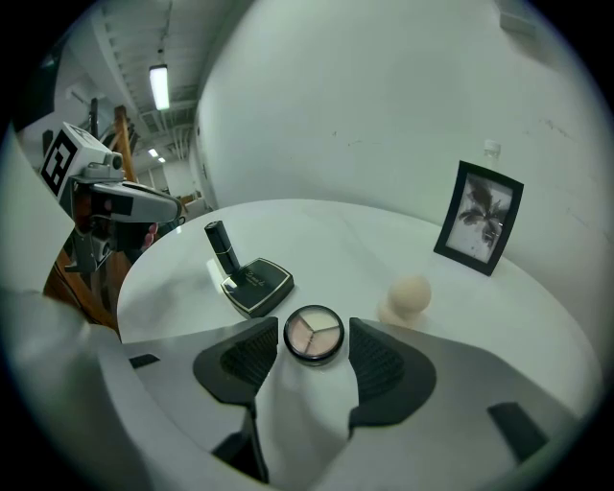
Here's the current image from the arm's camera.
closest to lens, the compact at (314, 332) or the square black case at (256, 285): compact
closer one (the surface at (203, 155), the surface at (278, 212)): surface at (278, 212)
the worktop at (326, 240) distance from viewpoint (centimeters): 26
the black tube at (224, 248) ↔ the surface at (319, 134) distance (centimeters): 51
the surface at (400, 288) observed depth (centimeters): 11
